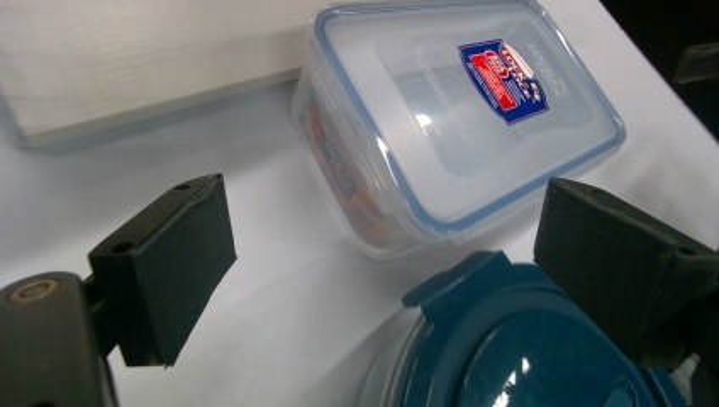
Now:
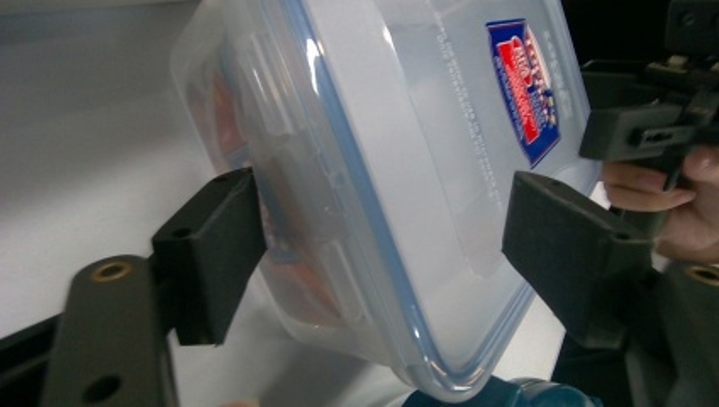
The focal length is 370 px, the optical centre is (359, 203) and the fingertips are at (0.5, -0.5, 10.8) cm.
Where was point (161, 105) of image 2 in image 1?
[286, 130]
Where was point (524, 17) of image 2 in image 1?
[500, 38]
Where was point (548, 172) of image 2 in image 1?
[532, 129]
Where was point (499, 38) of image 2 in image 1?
[471, 53]
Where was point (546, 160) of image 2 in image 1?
[529, 121]
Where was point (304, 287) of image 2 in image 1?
[362, 206]
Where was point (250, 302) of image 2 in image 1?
[338, 232]
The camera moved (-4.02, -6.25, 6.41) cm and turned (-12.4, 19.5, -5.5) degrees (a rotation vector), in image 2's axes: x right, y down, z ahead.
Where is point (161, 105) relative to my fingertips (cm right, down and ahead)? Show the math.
Match in image 1: (286, 130)
Lens distortion: small
Corrected for the turn = (286, 130) rotated by (12.4, -19.5, 5.5) degrees = (141, 8)
Parallax in y = 8 - 105 = -97 px
Pixels from centre = 8 - 203 = -195 px
Depth = (focal length * move down - pixels from centre * move ahead) / parallax = (370 * (-6.25) - (-195) * 6.41) / (-97) = (-2312.5 - (-1249.95)) / (-97) = -1062.55 / (-97) = 11.0 cm
Right of the camera = (x - centre x) * depth / focal length = (161 - 359) * 11.0 / 370 = -5.9 cm
Down from the camera = (y - centre y) * depth / focal length = (105 - 203) * 11.0 / 370 = -2.9 cm
From the fingertips = (right, down, depth) - fingertips = (-5.9, -2.9, 11.0) - (0.5, -0.5, 10.8) = (-6.4, -2.4, 0.2) cm
Would the fingertips close on that exact spot? no
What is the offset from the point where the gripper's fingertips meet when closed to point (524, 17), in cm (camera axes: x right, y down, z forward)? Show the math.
Match in image 1: (500, 38)
Lens distortion: small
Corrected for the turn = (500, 38) rotated by (12.4, -19.5, 5.5) degrees = (395, -42)
Parallax in x = 395 - 524 = -129 px
Pixels from centre = 395 - 359 = 36 px
Depth = (focal length * move right - pixels from centre * move ahead) / parallax = (370 * (-4.02) - 36 * 6.41) / (-129) = (-1487.4 - 230.76) / (-129) = -1718.16 / (-129) = 13.3 cm
Right of the camera = (x - centre x) * depth / focal length = (524 - 359) * 13.3 / 370 = 5.9 cm
Down from the camera = (y - centre y) * depth / focal length = (17 - 203) * 13.3 / 370 = -6.7 cm
From the fingertips = (right, down, depth) - fingertips = (5.9, -6.7, 13.3) - (0.5, -0.5, 10.8) = (5.4, -6.2, 2.5) cm
Would the fingertips close on that exact spot? no
